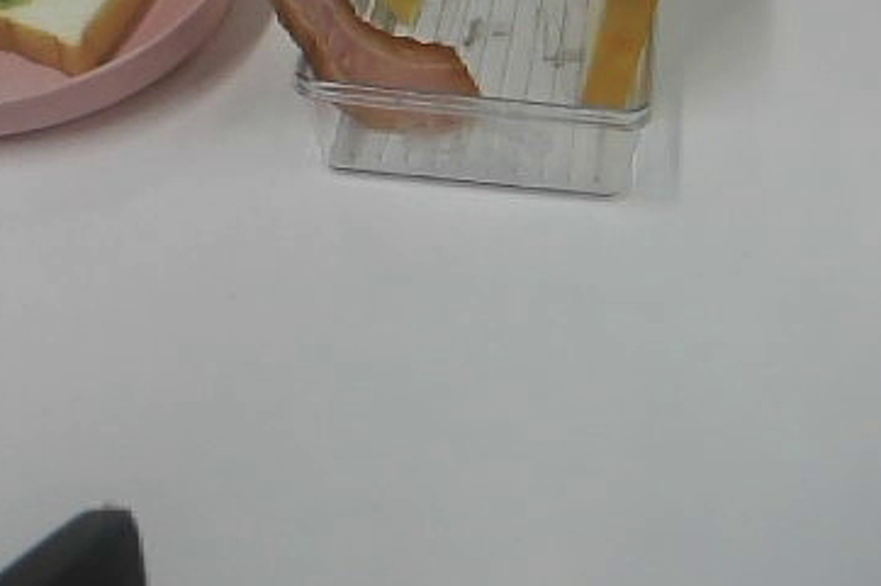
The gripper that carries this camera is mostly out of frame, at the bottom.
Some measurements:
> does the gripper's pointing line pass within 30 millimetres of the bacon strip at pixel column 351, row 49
Nope.
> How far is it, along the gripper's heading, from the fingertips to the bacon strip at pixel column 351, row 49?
About 0.369 metres.
